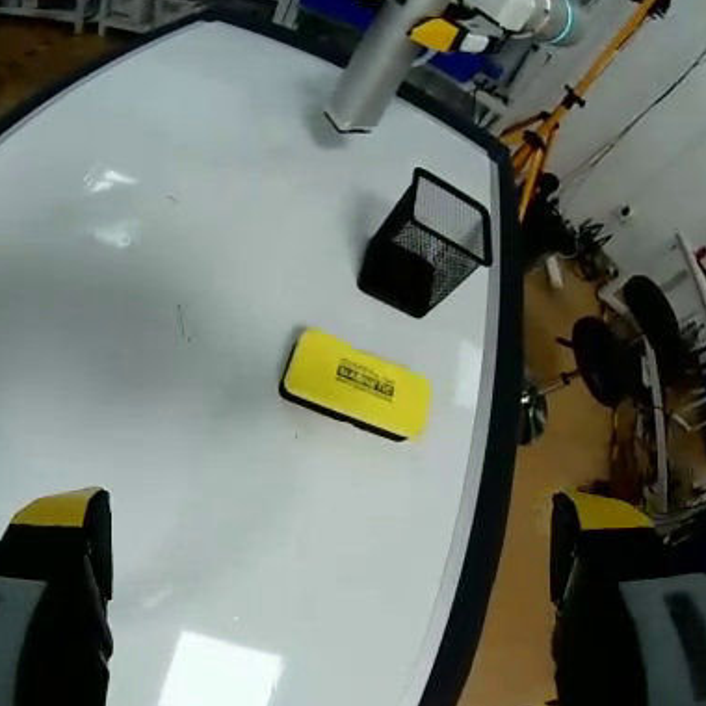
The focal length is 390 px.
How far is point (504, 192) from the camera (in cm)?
55.9
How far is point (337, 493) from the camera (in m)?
0.26
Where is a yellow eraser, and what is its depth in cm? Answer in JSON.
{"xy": [344, 383], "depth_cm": 27.2}
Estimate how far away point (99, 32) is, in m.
1.58
